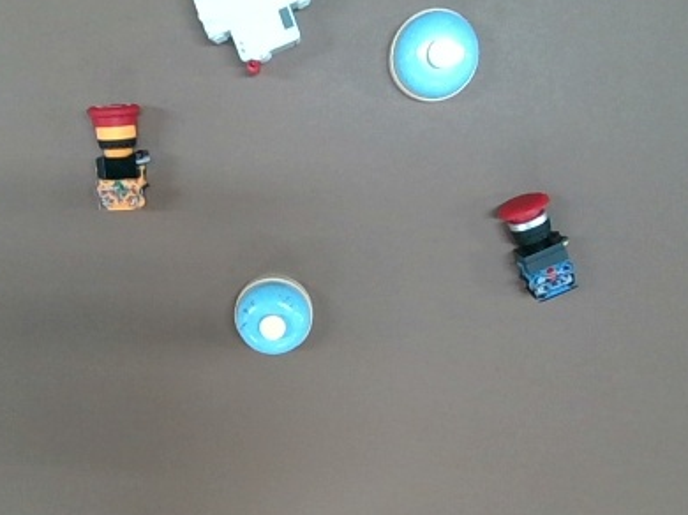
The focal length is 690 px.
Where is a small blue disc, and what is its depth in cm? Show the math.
Location: (434, 53)
Opposite edges: (434, 9), (434, 101)
Apparent size = 101 - 9 = 92 px
Actual size ~ 6.1 cm
Distance from the camera = focal length * actual size / apparent size = 690 * 6.1 / 92 = 45.8 cm
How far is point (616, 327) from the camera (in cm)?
55.3
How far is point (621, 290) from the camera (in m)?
0.544
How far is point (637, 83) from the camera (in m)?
0.498
